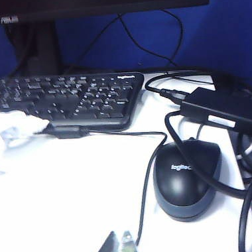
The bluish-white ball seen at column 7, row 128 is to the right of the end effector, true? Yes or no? no
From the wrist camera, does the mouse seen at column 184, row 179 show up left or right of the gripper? right
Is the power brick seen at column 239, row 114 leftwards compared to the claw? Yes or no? no
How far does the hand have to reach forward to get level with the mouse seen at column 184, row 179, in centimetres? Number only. 12.9
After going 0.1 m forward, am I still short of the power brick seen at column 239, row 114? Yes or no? yes
